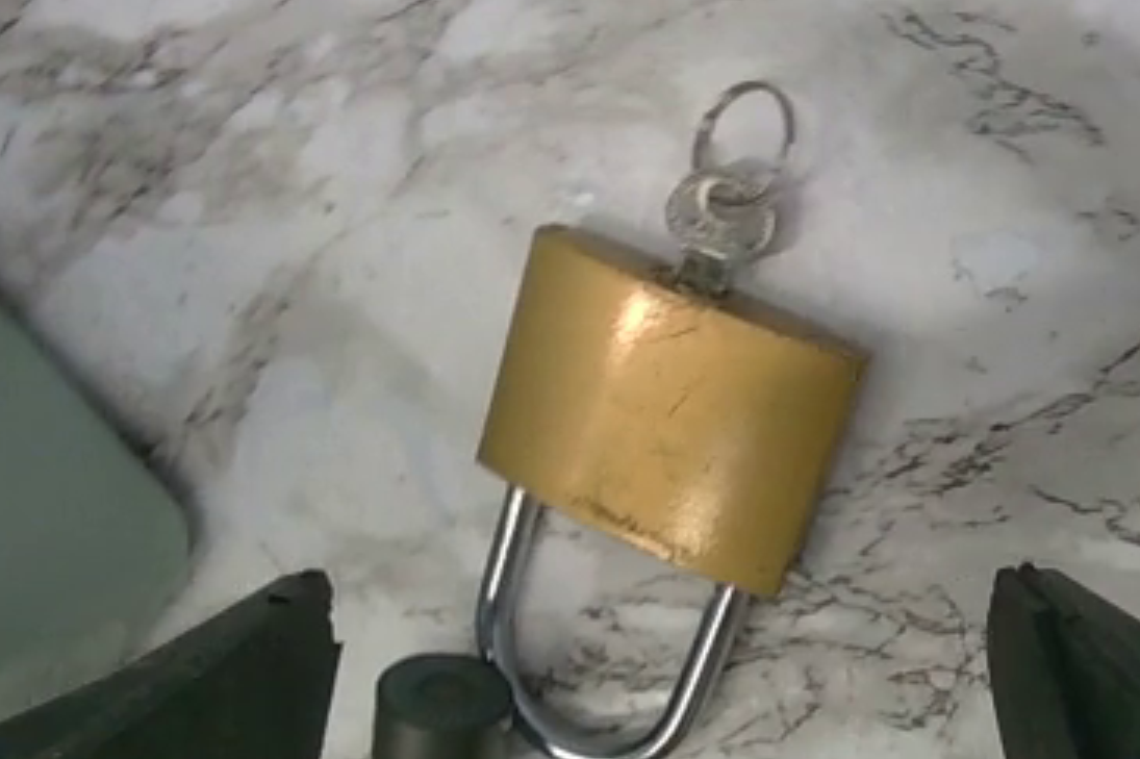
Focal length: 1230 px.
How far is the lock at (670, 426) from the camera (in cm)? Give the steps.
Actual size: about 6.6 cm
Endpoints: (498, 379), (826, 469)
Apparent size = sqrt((826 - 498)^2 + (469 - 379)^2) = 340 px
Depth = focal length * actual size / apparent size = 1230 * 6.6 / 340 = 23.9 cm
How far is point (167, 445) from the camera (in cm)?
29.0
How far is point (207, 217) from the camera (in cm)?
27.1
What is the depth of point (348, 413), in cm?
27.0
